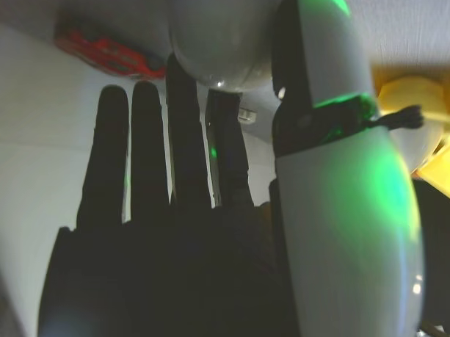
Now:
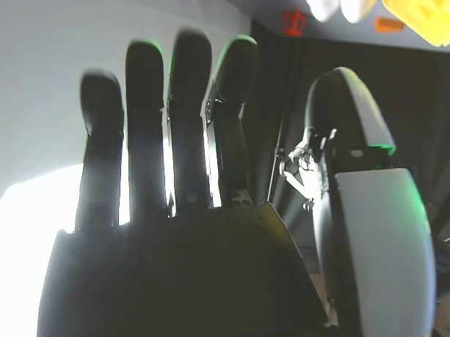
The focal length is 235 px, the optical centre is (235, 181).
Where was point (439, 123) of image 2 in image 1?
out of view
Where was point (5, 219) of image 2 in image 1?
out of view
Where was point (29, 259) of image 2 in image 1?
out of view
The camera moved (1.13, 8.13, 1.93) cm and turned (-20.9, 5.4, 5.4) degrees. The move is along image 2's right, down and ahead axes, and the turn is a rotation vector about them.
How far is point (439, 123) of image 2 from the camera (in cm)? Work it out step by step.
Same point in image 1: out of view, so can't triangulate
Depth ≈ 59.1 cm
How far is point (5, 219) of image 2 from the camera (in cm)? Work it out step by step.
Same point in image 1: out of view, so can't triangulate
Depth ≈ 22.3 cm
